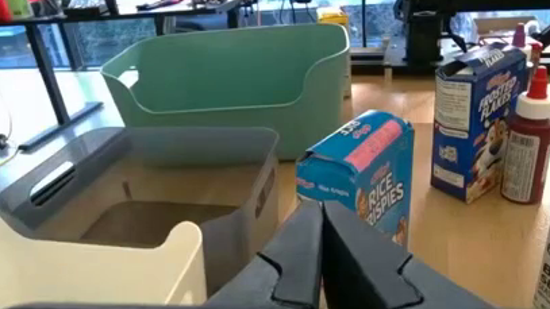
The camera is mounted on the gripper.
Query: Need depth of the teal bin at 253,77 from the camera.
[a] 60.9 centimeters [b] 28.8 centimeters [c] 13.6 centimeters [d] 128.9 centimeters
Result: a
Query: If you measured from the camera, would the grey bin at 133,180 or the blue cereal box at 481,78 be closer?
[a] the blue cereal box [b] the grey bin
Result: a
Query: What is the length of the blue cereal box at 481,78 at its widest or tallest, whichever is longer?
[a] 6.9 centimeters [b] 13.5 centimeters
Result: b
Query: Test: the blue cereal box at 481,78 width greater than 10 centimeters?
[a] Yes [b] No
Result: b
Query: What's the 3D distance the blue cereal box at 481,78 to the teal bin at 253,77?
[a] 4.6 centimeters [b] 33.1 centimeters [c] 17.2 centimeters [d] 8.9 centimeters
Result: b
